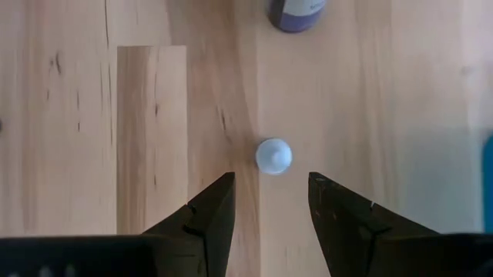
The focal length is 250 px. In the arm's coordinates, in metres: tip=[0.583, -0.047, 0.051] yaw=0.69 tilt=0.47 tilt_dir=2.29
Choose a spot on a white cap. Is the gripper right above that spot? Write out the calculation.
White cap: at (273, 155)
Spot straight below the gripper: (268, 177)
Offset right in the picture ≈ 0.002 m
Offset up in the picture ≈ 0.013 m
Picture right, in the arm's axes = (cos(yaw), sin(yaw)) = (cos(0.69), sin(0.69)) = (0.771, 0.637)
Picture up, in the arm's axes = (-sin(yaw), cos(yaw)) = (-0.637, 0.771)
Move = offset right × picture right + offset up × picture up = 0.002 × (0.771, 0.637) + 0.013 × (-0.637, 0.771) = (-0.007, 0.011) m
New position = tip + move = (0.583, -0.047) + (-0.007, 0.011) = (0.576, -0.036) m
Distance to move = √((-0.007)² + 0.011²) = 0.013 m
Lined up (within 0.02 m)? 0.013 < 0.02, so yes
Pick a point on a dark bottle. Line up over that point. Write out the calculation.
Dark bottle: at (293, 14)
Spot straight below the gripper: (268, 177)
Offset right in the picture ≈ 0.013 m
Offset up in the picture ≈ 0.091 m
Picture right, in the arm's axes = (cos(yaw), sin(yaw)) = (cos(0.69), sin(0.69)) = (0.771, 0.637)
Picture up, in the arm's axes = (-sin(yaw), cos(yaw)) = (-0.637, 0.771)
Move = offset right × picture right + offset up × picture up = 0.013 × (0.771, 0.637) + 0.091 × (-0.637, 0.771) = (-0.048, 0.078) m
New position = tip + move = (0.583, -0.047) + (-0.048, 0.078) = (0.535, 0.031) m
Distance to move = √((-0.048)² + 0.078²) = 0.092 m
Lined up to begin with (within 0.02 m)? 0.092 ≥ 0.02, so no
